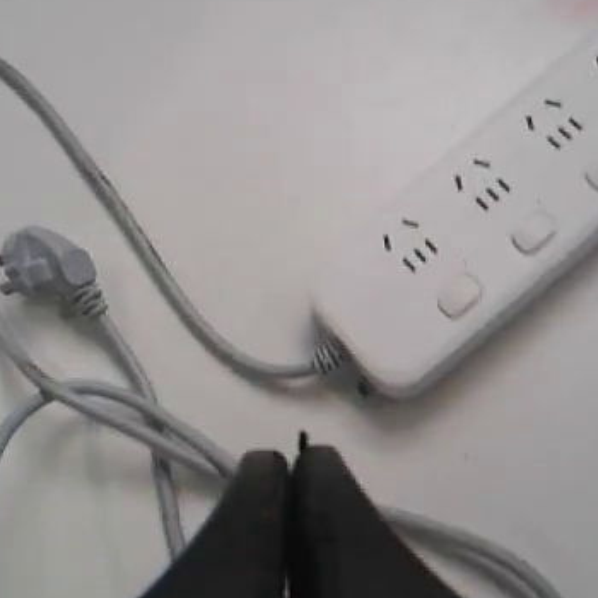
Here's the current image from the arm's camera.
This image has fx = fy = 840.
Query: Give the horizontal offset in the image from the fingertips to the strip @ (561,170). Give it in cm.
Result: right: 11.9
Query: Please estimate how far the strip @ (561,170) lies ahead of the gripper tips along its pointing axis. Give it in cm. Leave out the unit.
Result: 26.7
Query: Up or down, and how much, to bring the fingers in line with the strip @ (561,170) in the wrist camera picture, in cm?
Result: up: 0.4
